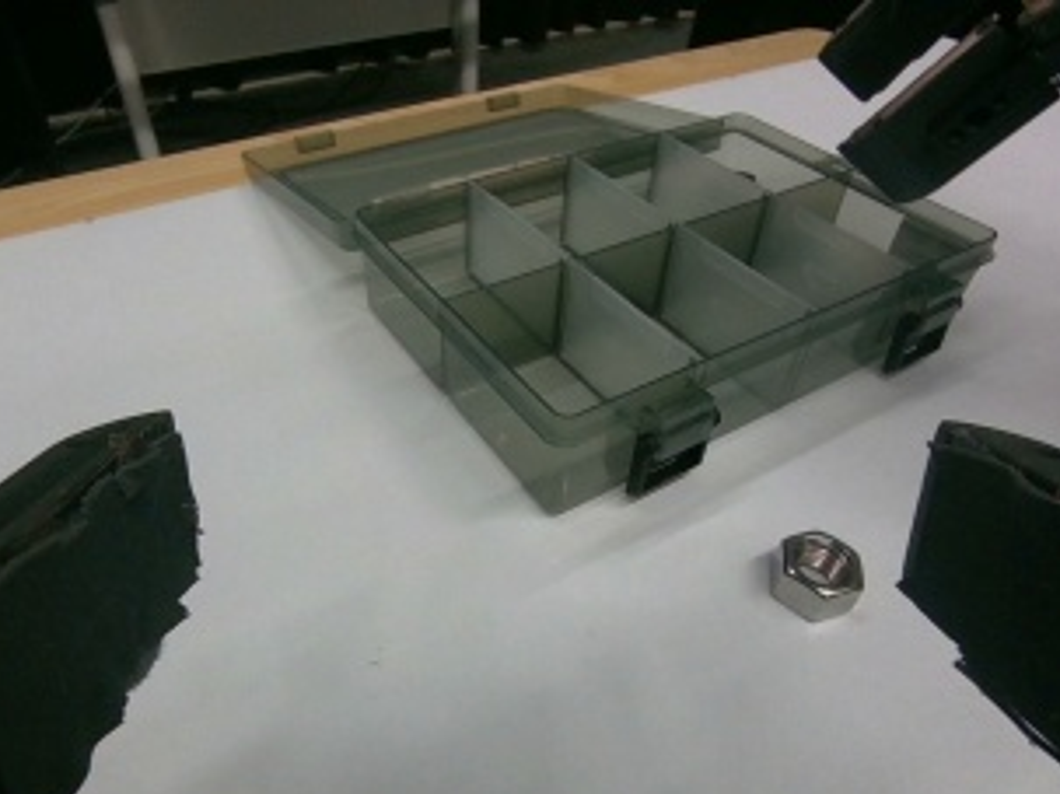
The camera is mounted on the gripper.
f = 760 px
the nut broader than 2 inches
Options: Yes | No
No
